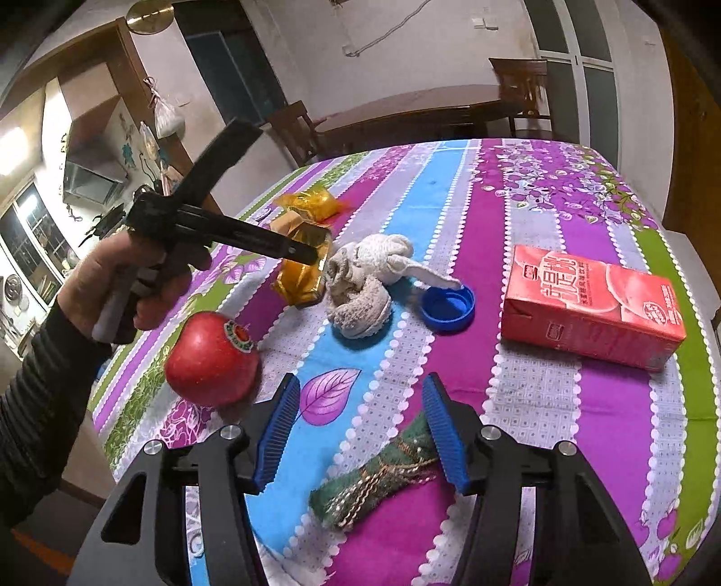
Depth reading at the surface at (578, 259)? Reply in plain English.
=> I'd estimate 135 mm.
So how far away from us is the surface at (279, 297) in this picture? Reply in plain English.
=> It's roughly 273 mm from the lens.
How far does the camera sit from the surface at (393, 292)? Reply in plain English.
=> Looks like 224 mm.
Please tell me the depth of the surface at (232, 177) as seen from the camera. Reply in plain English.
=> Close to 1381 mm.
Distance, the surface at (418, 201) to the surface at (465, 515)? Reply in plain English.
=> ~322 mm
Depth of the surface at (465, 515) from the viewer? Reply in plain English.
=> It's 99 mm away.
